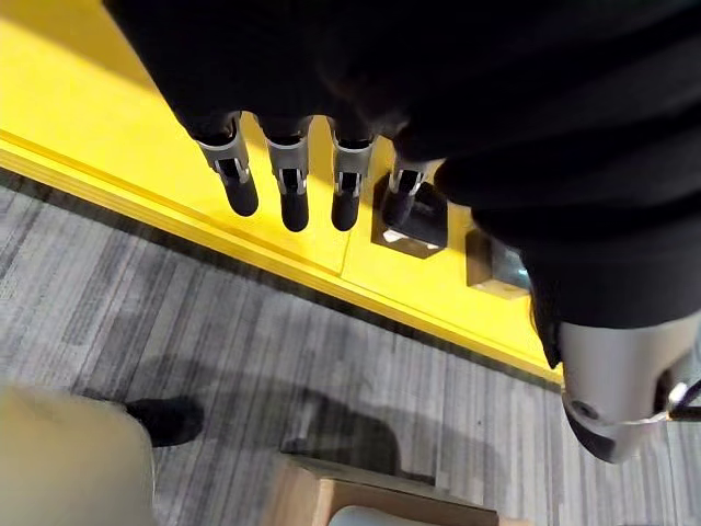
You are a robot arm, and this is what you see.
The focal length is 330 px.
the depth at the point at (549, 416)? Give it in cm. about 87.4 cm
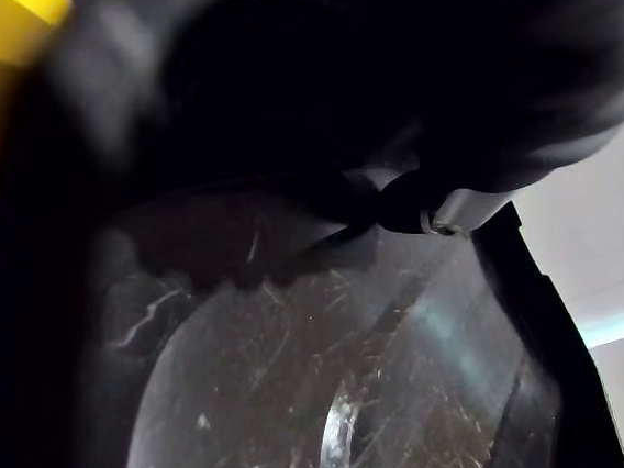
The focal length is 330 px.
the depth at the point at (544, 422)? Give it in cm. about 16.6 cm
